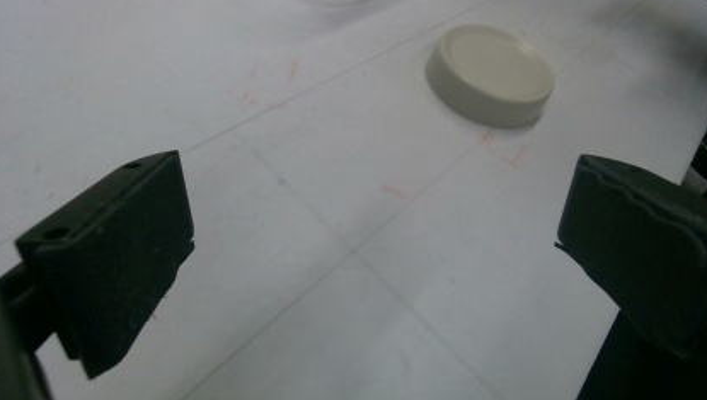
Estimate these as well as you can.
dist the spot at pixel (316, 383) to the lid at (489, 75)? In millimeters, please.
A straight line from the spot at pixel (316, 383) to the lid at (489, 75) would be 201 millimeters long.
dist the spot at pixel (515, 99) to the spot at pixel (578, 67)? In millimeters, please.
A straight line from the spot at pixel (515, 99) to the spot at pixel (578, 67) would be 121 millimeters long.
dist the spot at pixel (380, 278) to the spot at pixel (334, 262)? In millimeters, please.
A straight line from the spot at pixel (380, 278) to the spot at pixel (334, 262) would be 22 millimeters long.
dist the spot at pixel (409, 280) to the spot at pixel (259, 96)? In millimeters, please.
A straight line from the spot at pixel (409, 280) to the spot at pixel (259, 96) would be 132 millimeters long.
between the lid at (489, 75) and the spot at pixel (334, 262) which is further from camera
Of the lid at (489, 75) and the spot at pixel (334, 262), the one with the larger depth is the lid at (489, 75).
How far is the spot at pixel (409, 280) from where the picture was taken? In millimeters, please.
Measured from the camera, the spot at pixel (409, 280) is 167 millimeters away.
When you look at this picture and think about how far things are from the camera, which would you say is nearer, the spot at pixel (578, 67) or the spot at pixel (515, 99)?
In the depth comparison of the spot at pixel (578, 67) and the spot at pixel (515, 99), the closer one is the spot at pixel (515, 99).
